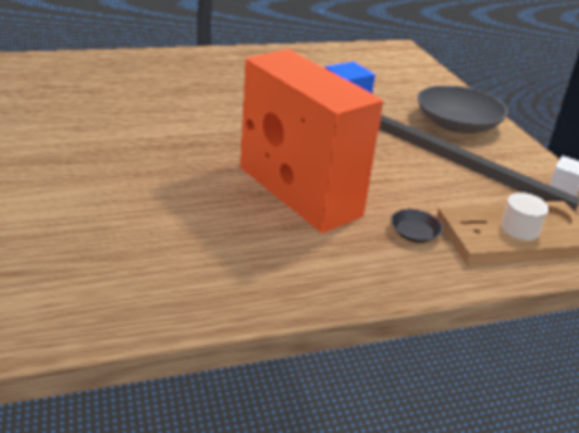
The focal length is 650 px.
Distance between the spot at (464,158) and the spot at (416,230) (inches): 7 in
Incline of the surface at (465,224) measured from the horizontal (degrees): 1°
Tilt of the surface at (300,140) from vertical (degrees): 0°
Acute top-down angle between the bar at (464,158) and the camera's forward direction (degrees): 52°
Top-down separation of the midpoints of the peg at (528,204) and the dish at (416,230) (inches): 4 in
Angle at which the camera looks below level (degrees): 35°
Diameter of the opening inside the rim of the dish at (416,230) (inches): 2 in
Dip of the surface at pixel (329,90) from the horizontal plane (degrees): 0°
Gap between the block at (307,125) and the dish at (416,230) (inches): 1 in
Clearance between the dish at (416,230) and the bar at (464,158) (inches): 5 in
